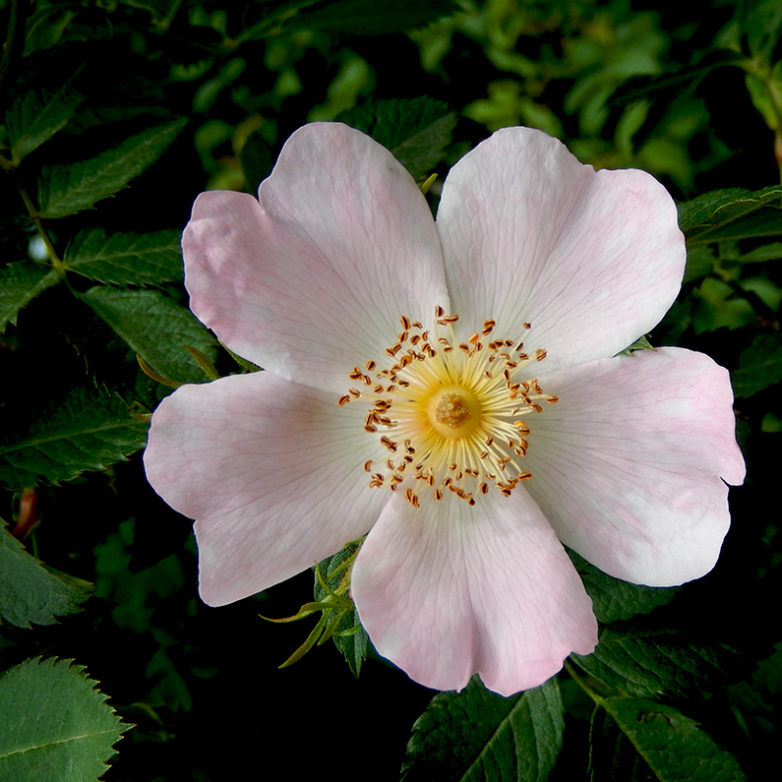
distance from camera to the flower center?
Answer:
~114 millimeters
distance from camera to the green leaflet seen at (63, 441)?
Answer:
~115 millimeters
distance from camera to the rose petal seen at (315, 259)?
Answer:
~103 millimeters
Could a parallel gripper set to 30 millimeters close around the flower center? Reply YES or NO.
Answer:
YES
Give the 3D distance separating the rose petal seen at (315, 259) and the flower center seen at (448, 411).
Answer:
~20 millimeters
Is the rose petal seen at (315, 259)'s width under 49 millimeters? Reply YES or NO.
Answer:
YES
